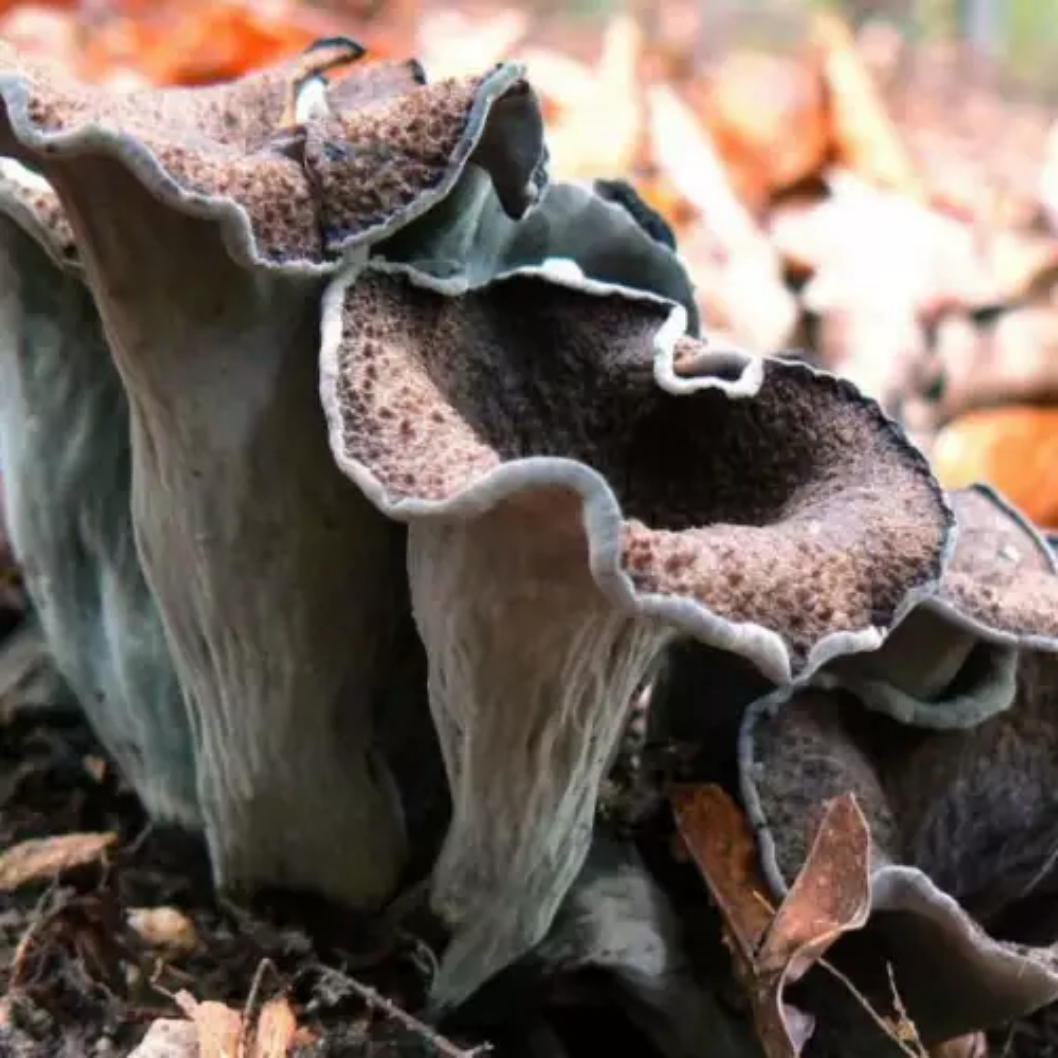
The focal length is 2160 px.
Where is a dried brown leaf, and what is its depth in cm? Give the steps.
Pixel: (824, 894)
Edge pixels: (786, 980), (858, 805)
Span in the image = √((858 - 786)² + (980 - 805)²) = 189 px
Actual span ≈ 1.7 cm
Distance from the camera = focal length × actual span / span in the image = 2160 × 1.7 / 189 = 19.4 cm
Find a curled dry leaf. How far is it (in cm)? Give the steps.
Pixel: (862, 113)
Edge pixels: (817, 13), (913, 197)
Span in the image = √((913 - 817)² + (197 - 13)²) = 208 px
Actual span ≈ 4.6 cm
Distance from the camera = focal length × actual span / span in the image = 2160 × 4.6 / 208 = 47.8 cm
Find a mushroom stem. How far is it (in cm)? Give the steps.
Pixel: (252, 546)
Edge pixels: (125, 172), (348, 902)
Span in the image = √((348 - 125)² + (902 - 172)²) = 763 px
Actual span ≈ 6.8 cm
Distance from the camera = focal length × actual span / span in the image = 2160 × 6.8 / 763 = 19.3 cm
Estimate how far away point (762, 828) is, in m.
0.204
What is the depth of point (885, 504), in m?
0.178
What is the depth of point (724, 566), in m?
0.162
